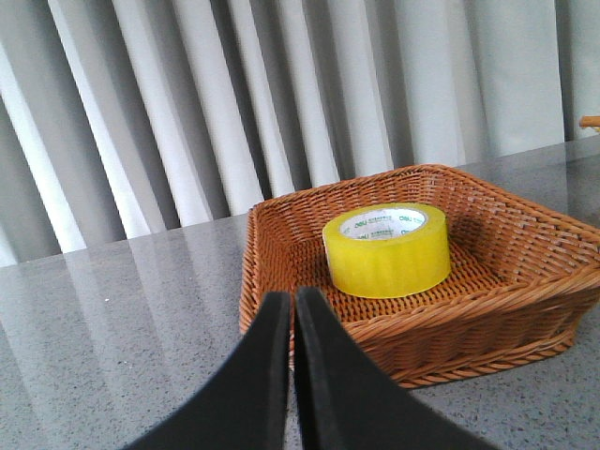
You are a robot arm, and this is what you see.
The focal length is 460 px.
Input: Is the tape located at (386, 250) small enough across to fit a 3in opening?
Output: No
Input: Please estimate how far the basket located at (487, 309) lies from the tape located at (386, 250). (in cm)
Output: 12.8cm
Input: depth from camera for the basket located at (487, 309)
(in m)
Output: 0.256m
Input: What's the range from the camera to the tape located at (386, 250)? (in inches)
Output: 14.9in
